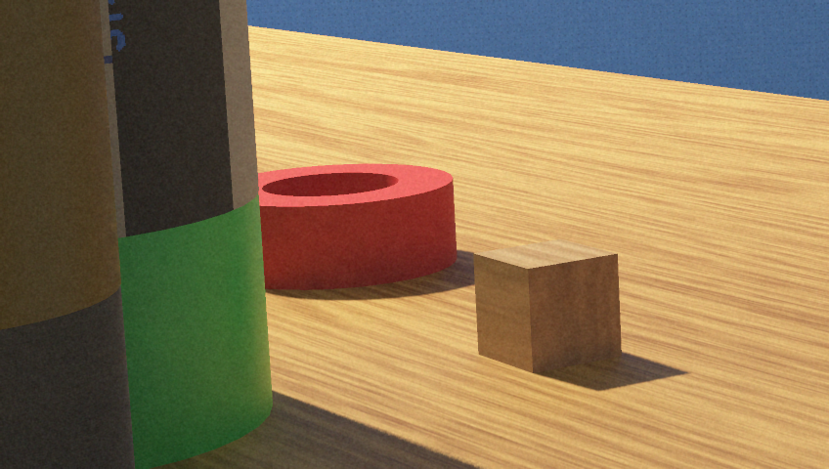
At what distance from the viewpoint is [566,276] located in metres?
0.470

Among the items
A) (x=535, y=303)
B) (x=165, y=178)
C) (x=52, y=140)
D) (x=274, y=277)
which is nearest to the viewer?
(x=52, y=140)

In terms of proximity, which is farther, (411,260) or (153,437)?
(411,260)

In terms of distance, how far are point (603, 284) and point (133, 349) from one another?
103 mm

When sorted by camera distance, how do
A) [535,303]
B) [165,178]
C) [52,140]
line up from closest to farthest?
[52,140] → [165,178] → [535,303]

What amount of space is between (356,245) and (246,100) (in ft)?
0.397

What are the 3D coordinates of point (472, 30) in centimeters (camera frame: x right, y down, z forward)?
(7.4, -26.0, 317.6)

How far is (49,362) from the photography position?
0.352 metres

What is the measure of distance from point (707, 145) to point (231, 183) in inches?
12.65

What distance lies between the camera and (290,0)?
317.9 centimetres

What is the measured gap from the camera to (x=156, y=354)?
0.417 metres

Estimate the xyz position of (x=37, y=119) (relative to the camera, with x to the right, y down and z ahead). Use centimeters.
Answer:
(-5.2, -1.6, 34.6)

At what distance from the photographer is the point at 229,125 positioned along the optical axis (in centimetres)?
42.8

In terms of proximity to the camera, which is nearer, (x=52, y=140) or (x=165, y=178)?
(x=52, y=140)

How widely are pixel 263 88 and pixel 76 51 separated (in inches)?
22.18

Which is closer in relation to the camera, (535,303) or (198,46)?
(198,46)

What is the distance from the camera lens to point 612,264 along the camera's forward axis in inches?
18.69

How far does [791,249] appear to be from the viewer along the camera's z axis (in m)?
0.571

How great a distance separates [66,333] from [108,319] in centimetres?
1.1

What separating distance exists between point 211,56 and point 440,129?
0.369m

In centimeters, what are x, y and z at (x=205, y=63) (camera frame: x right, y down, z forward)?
(-3.5, -2.9, 42.0)

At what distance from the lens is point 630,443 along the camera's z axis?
1.372ft

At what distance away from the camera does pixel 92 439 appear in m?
0.360
